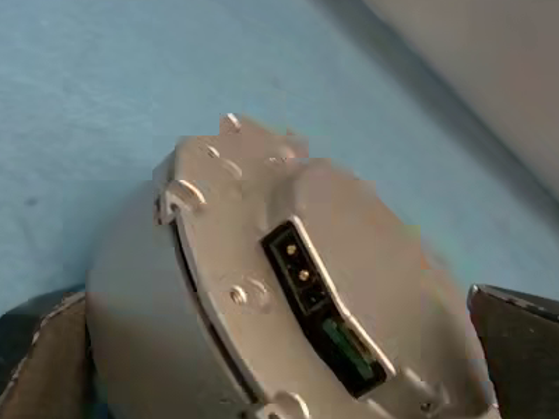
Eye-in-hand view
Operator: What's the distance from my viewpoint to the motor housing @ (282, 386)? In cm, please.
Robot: 7.4 cm.
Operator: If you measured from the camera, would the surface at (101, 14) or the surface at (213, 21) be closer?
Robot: The surface at (101, 14).
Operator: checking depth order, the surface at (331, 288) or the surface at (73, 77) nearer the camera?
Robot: The surface at (331, 288).
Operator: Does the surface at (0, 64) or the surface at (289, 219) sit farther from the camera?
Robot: The surface at (0, 64).
